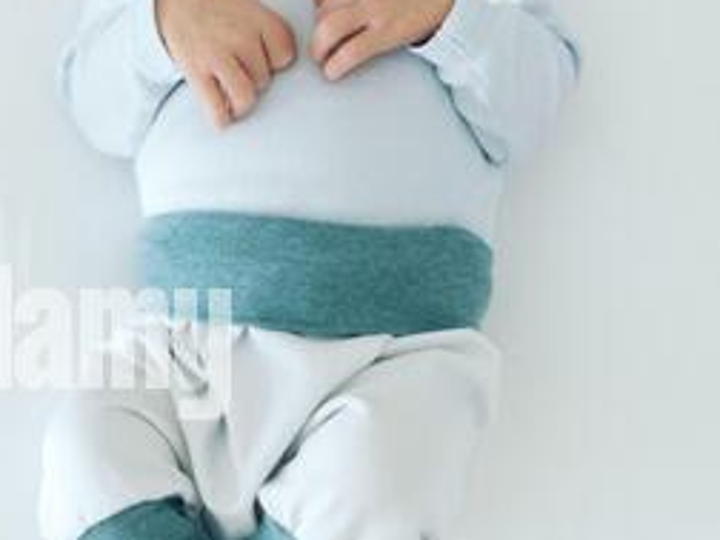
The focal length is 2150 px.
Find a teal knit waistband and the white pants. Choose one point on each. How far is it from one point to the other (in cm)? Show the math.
Teal knit waistband: at (321, 272), depth ≈ 98.6 cm
White pants: at (275, 441), depth ≈ 97.2 cm
Gap across the image ≈ 8.0 cm
Depth gap = 98.6 − 97.2 = 1.4 cm
Total distance = √(gap across the image² + depth gap²) = √(8.0² + 1.4²) = 8.1 cm
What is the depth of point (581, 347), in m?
1.059
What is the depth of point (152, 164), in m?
1.029
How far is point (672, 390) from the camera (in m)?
1.057
